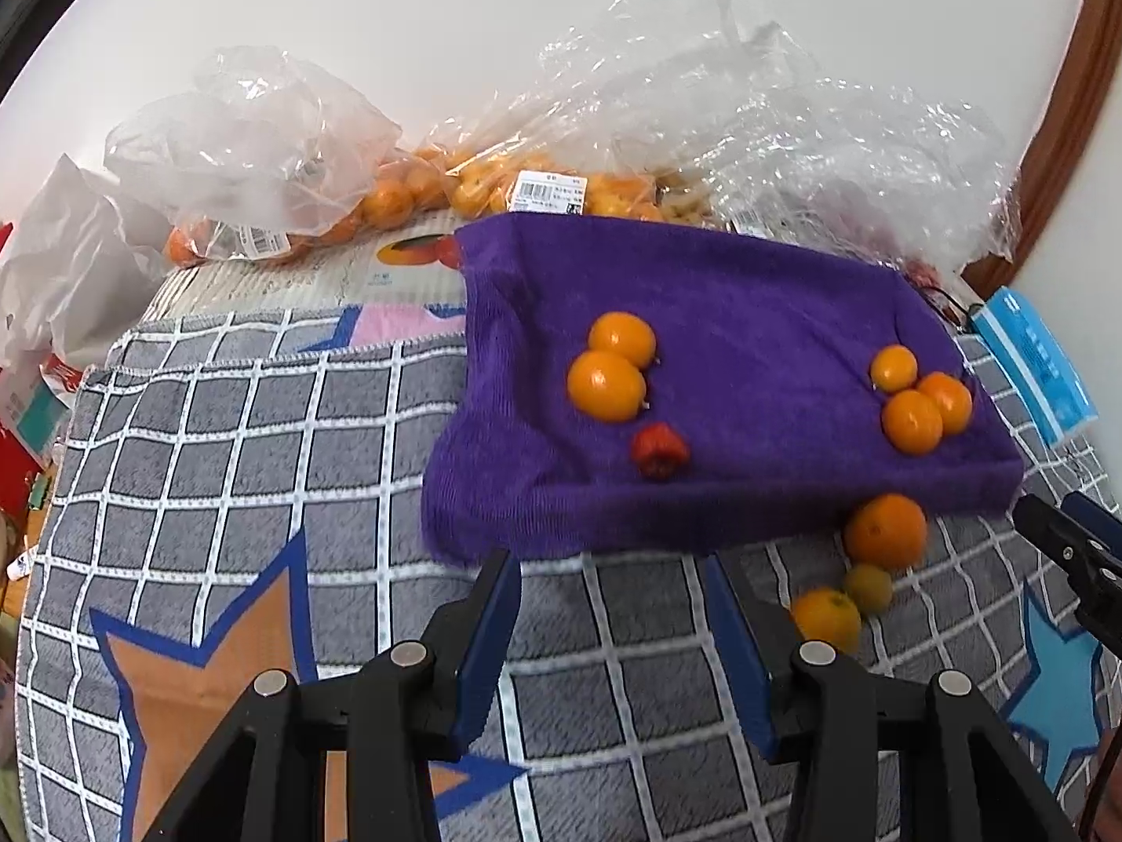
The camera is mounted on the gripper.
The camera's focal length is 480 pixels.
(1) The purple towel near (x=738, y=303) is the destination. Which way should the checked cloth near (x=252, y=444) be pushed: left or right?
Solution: right
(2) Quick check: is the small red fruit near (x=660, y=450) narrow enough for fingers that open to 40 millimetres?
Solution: Yep.
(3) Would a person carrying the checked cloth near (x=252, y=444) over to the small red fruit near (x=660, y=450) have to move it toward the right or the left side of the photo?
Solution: right
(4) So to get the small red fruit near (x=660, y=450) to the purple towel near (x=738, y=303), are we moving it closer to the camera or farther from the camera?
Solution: farther
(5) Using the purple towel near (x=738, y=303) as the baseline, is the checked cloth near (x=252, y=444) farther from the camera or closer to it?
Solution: closer
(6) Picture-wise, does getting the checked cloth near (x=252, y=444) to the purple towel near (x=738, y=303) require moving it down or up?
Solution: up
